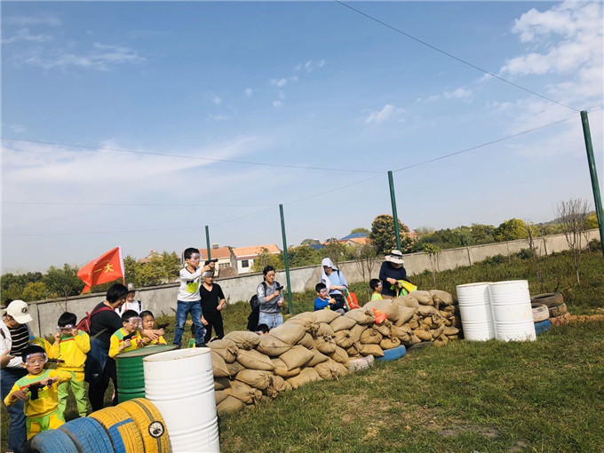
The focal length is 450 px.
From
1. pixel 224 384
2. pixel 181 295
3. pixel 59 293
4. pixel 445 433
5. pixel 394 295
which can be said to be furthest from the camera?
pixel 59 293

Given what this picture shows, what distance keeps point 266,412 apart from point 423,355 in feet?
9.45

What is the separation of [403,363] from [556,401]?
2343 millimetres

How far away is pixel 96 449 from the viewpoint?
3.07m

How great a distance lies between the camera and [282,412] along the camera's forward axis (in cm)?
494

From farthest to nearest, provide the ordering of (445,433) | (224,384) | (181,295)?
(181,295) → (224,384) → (445,433)

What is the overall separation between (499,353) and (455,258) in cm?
2417

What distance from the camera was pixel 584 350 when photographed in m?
5.96

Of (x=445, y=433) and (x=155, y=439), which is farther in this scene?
(x=445, y=433)

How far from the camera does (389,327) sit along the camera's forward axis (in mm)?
7012

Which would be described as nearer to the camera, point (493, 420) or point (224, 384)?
point (493, 420)

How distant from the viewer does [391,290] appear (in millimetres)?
8555

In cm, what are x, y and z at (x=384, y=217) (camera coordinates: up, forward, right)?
(117, 5709, 1035)

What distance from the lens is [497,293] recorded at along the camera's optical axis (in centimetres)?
717

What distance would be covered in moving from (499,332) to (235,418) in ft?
14.6

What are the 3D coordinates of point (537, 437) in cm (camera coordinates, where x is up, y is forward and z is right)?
(-174, 374, 195)

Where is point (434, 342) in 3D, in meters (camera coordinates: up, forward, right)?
(-1.92, 7.52, 2.20)

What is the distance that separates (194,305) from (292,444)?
9.74 feet

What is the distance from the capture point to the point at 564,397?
14.7 feet

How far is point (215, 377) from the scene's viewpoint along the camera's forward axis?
5.06m

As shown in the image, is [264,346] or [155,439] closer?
[155,439]

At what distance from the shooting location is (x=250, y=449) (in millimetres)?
4156

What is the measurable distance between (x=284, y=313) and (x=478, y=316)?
8.59 m
